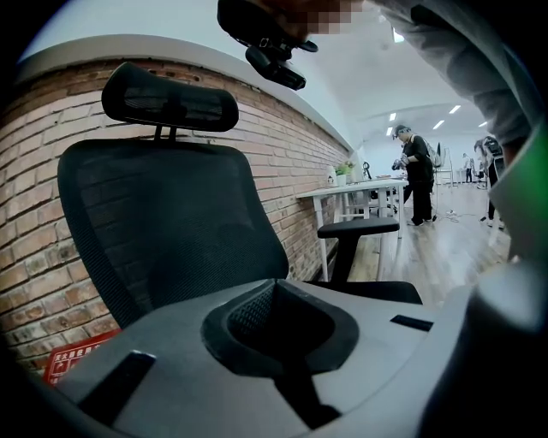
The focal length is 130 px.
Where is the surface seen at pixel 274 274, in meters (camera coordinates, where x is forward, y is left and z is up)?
(0.399, -0.004, -0.199)

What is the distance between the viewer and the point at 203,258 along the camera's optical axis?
0.260 m

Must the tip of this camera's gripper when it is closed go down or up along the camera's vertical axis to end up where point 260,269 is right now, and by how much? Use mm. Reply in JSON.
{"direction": "down", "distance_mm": 109}

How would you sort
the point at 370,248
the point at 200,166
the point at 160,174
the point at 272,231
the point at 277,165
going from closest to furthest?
the point at 160,174, the point at 200,166, the point at 272,231, the point at 277,165, the point at 370,248

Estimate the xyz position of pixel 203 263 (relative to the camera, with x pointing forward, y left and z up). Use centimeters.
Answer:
(25.6, 15.6, -11.0)

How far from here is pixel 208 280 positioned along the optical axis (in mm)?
245

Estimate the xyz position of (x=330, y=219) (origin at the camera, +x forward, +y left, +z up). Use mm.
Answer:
(1375, -644, -59)

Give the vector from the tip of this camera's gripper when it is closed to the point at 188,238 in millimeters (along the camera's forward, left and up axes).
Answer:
(146, 198, -1)

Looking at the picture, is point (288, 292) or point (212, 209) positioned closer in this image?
point (288, 292)

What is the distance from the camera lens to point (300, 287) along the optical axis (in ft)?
0.283

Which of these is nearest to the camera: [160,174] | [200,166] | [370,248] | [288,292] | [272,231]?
[288,292]

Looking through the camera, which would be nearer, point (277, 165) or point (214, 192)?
point (214, 192)

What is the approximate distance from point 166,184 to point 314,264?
1.090m

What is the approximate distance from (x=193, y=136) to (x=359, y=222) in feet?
2.243

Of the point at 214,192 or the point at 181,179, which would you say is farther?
the point at 214,192

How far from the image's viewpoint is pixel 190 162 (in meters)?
0.324

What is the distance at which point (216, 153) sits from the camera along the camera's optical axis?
1.339ft

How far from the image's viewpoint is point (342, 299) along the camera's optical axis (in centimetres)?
6.5

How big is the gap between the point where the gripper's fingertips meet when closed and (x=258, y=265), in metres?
0.270

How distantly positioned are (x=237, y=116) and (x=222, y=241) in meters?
0.407

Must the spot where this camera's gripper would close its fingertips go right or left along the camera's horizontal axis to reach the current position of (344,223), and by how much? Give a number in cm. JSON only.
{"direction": "right", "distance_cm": 23.6}

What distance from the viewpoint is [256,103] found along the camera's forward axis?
2.199 ft

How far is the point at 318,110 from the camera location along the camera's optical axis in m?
1.077

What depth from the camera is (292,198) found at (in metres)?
0.849

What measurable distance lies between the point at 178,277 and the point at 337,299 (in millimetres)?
279

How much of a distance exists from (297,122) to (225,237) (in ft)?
3.932

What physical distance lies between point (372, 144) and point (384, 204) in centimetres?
368.5
